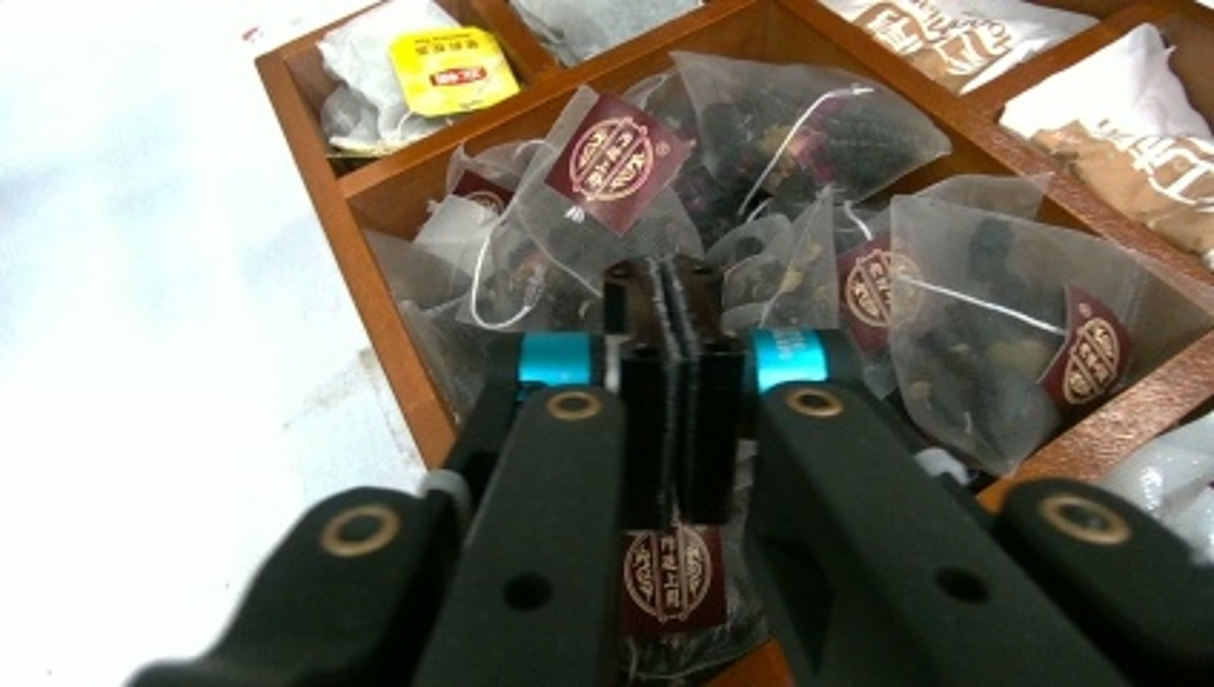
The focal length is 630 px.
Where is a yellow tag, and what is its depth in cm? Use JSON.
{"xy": [448, 61], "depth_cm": 16.1}
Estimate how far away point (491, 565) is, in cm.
5.3
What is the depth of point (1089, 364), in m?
0.10
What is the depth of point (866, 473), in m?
0.06
